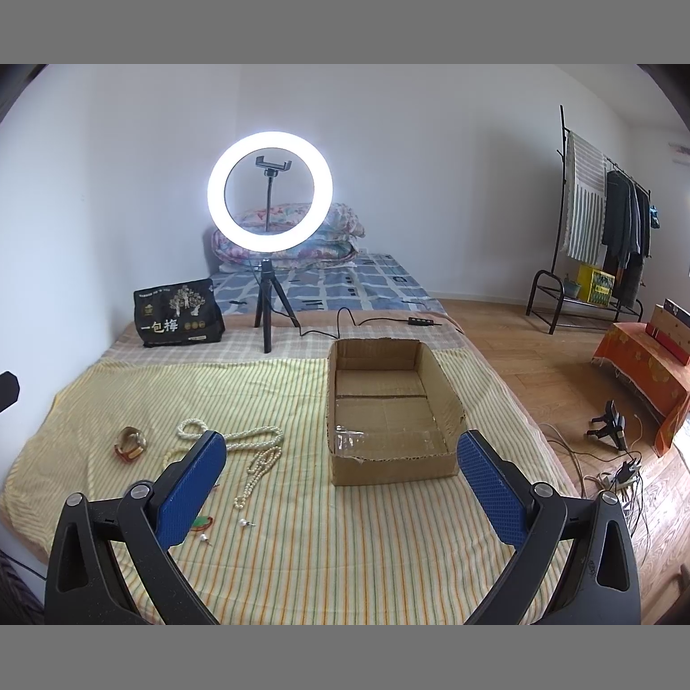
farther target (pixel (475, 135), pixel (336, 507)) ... pixel (475, 135)
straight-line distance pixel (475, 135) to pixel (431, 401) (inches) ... 75
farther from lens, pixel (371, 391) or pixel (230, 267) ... pixel (230, 267)
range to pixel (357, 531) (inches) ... 10
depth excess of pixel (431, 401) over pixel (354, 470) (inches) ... 6
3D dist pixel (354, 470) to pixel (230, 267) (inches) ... 49
